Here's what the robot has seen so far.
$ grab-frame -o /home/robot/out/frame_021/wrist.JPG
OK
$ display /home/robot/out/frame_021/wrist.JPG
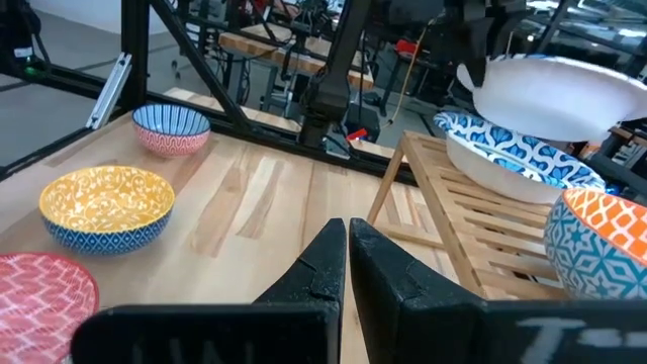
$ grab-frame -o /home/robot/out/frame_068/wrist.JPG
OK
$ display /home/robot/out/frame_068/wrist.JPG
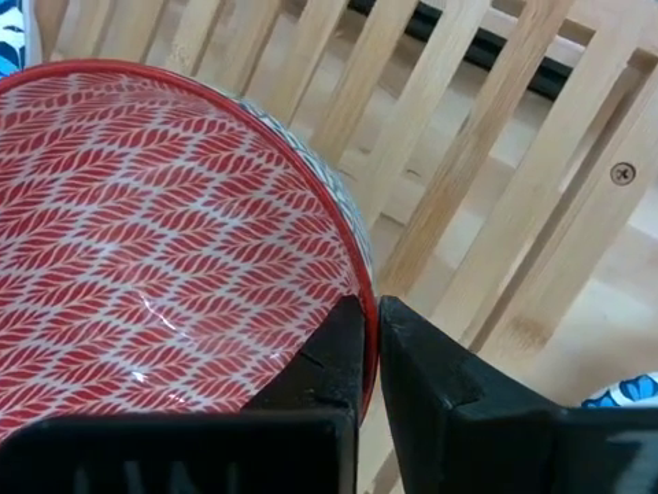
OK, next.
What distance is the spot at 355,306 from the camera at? 0.099 meters.
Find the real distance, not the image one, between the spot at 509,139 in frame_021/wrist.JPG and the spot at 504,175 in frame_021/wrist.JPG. 0.134 meters.
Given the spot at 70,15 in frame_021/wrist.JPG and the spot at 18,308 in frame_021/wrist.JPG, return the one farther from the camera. The spot at 70,15 in frame_021/wrist.JPG.
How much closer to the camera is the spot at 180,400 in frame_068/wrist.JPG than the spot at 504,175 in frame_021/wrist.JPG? 0.190 meters.
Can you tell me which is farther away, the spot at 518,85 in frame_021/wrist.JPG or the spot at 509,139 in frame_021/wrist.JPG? The spot at 509,139 in frame_021/wrist.JPG.
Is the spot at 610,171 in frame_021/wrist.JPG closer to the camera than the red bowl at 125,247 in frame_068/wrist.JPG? No.
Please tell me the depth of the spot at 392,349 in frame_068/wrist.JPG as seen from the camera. 0.087 meters.
